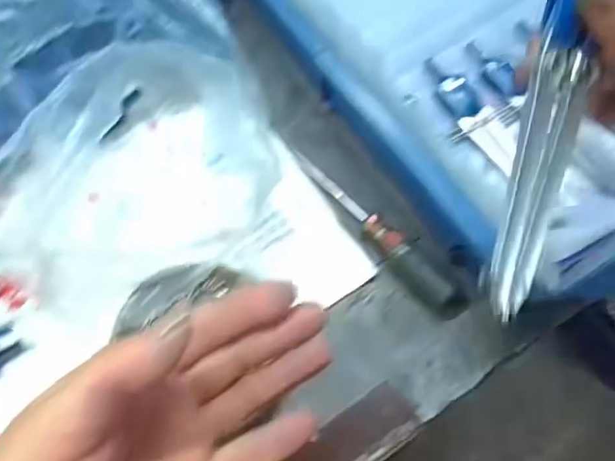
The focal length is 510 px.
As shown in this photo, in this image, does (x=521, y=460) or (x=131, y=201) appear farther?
(x=521, y=460)

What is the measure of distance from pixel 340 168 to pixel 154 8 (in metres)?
0.18

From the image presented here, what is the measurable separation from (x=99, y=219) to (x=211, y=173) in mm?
92

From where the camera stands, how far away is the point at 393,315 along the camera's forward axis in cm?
35.4

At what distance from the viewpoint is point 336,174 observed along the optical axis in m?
0.40

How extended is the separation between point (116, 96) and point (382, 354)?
10.51 inches

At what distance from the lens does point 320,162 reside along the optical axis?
399 millimetres

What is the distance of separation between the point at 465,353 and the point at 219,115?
24.2 centimetres

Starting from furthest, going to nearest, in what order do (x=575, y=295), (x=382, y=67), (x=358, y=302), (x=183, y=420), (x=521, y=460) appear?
1. (x=521, y=460)
2. (x=358, y=302)
3. (x=382, y=67)
4. (x=575, y=295)
5. (x=183, y=420)

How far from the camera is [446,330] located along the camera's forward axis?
34.9cm

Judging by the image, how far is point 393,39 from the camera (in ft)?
1.03

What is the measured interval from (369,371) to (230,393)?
0.513ft

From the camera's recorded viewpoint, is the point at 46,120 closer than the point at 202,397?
No

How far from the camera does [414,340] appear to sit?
13.75 inches

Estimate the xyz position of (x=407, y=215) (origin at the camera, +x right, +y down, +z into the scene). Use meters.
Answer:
(0.072, -0.011, 0.376)

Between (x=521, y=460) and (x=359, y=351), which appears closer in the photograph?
(x=359, y=351)

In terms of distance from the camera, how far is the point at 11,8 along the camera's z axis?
339 mm

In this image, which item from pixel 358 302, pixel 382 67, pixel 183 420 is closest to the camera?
pixel 183 420

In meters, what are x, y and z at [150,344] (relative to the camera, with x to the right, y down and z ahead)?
(-0.052, 0.037, 0.163)

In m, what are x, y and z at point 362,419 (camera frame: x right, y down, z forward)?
(0.036, 0.124, 0.335)

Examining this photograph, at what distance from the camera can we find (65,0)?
1.173ft

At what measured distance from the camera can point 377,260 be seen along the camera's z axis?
361mm

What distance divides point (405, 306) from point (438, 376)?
1.97 inches
